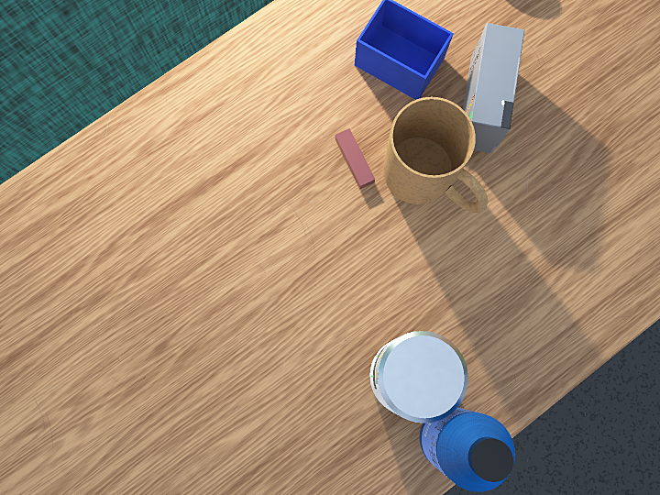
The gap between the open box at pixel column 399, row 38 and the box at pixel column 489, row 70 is 2.8 cm.
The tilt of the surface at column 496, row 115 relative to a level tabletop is 0 deg.
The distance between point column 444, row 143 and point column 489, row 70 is 8.3 cm.
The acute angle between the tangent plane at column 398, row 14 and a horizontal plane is 90 deg.
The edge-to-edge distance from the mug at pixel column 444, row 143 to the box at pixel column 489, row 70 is 1.1 cm.
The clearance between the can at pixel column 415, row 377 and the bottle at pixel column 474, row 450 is 0.4 cm.
